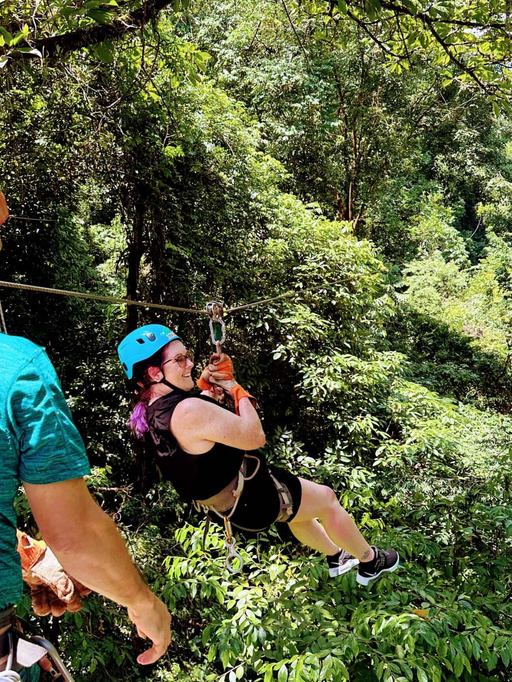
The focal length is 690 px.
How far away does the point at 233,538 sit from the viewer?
288 cm

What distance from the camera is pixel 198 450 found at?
2329 mm

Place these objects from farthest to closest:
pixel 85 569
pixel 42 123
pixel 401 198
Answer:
pixel 401 198
pixel 42 123
pixel 85 569

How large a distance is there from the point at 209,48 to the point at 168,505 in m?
8.38

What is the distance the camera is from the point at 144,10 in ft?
9.60

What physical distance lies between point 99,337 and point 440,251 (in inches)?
332

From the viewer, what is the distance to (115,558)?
1.06 m

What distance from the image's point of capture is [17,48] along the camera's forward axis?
8.36 ft

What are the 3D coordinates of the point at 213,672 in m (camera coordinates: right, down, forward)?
(-0.26, 2.08, 4.30)

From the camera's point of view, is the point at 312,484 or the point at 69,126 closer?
the point at 312,484

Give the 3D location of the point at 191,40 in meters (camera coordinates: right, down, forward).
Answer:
(-0.98, -4.60, 10.56)

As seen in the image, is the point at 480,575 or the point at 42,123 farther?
the point at 42,123

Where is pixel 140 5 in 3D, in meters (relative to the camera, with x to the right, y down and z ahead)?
(-0.53, -1.55, 3.19)

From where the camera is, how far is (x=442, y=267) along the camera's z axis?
42.2 feet

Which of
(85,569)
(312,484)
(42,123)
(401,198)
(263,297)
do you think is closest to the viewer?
(85,569)

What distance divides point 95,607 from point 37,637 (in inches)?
146

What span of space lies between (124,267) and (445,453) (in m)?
3.95

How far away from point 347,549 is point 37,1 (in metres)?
3.13

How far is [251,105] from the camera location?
37.2 feet

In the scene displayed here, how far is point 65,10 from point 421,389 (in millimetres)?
5625

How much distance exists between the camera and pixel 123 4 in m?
3.43

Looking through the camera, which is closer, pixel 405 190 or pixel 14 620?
pixel 14 620

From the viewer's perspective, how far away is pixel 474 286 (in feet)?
42.3
